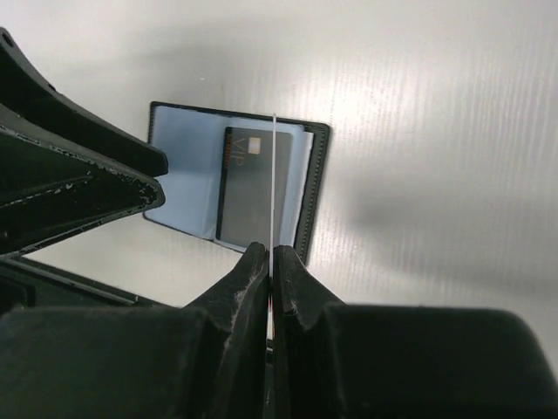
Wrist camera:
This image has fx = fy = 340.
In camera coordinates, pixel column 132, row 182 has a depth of 17.8 centimetres.
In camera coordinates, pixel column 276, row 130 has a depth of 23.7 centimetres.
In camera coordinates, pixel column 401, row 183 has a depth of 21.3 centimetres.
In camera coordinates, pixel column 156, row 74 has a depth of 28.3 centimetres.
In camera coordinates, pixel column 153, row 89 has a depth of 28.6 centimetres.
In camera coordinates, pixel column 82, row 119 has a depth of 20.8 centimetres.
